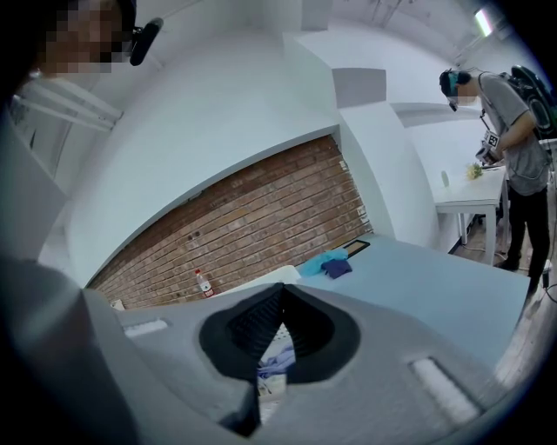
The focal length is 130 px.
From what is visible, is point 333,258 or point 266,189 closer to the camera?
point 333,258

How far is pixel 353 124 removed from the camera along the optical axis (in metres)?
0.554

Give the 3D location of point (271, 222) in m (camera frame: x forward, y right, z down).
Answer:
(0.778, -0.063, 0.026)

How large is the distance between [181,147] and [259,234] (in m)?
0.732

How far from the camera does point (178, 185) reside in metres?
0.642

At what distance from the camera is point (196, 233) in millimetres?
790

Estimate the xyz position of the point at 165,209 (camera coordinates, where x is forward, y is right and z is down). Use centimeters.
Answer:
(68.0, -73.9, -6.1)

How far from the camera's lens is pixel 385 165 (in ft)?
1.823

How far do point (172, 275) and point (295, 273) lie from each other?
1090 mm

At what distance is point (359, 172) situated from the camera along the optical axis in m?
0.665

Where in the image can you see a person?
(513,130)

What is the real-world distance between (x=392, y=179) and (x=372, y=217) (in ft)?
0.846

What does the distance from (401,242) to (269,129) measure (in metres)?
0.853

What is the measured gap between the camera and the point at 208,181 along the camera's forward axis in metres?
0.665

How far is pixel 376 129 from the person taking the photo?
54.7cm

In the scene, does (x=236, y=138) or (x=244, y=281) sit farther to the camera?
(x=244, y=281)

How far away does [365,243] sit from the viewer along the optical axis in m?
0.621
